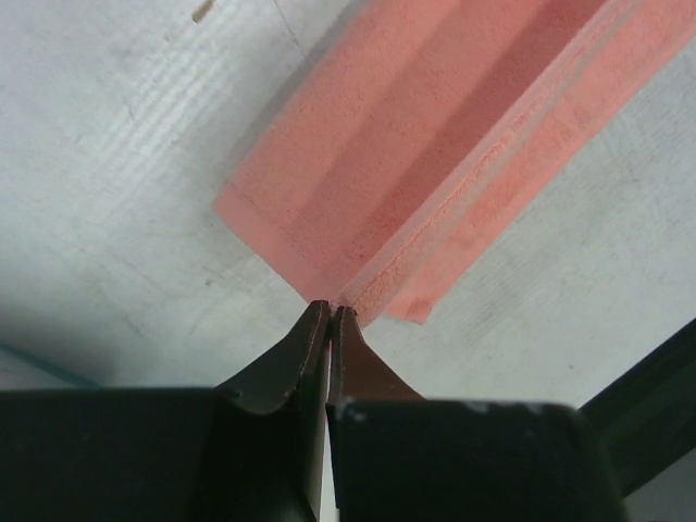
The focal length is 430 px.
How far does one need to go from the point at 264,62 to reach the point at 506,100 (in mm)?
104

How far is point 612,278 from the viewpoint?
0.266 m

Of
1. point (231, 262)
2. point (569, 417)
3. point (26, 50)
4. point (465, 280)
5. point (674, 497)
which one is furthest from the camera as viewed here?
point (674, 497)

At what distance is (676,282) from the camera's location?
0.277m

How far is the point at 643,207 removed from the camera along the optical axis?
0.810 feet

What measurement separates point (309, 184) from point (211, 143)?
1.87 inches

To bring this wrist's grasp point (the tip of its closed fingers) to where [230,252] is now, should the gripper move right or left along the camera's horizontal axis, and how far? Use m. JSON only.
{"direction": "left", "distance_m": 0.053}

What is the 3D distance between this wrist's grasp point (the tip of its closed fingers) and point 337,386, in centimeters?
6.9

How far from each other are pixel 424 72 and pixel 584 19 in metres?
0.066

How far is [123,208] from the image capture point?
0.197 m

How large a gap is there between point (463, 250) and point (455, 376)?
0.302 ft

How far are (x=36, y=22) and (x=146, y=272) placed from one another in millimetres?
110

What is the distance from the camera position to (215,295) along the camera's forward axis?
0.225 metres

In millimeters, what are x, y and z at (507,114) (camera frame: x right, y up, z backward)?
(69, 65, -183)

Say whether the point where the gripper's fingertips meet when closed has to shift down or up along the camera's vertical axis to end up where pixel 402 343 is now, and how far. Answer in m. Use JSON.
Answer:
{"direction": "down", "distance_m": 0.030}

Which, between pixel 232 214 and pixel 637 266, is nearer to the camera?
pixel 232 214

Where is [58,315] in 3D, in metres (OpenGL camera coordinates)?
(-0.146, -0.025, -0.214)

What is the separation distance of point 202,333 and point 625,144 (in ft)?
0.822

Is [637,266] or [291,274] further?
[637,266]

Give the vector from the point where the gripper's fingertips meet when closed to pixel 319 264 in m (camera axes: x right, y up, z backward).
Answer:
(-0.008, 0.018, -0.055)

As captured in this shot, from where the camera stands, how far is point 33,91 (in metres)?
0.171

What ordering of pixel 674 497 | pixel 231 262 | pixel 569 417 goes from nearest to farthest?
pixel 569 417, pixel 231 262, pixel 674 497

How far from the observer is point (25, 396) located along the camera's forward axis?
34 millimetres

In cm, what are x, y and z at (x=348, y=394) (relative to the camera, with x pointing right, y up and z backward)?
(0.0, -2.2, -7.4)

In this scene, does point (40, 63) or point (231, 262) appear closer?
point (40, 63)

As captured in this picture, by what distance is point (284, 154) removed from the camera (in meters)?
0.195

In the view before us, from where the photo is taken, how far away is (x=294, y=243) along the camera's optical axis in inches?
8.03
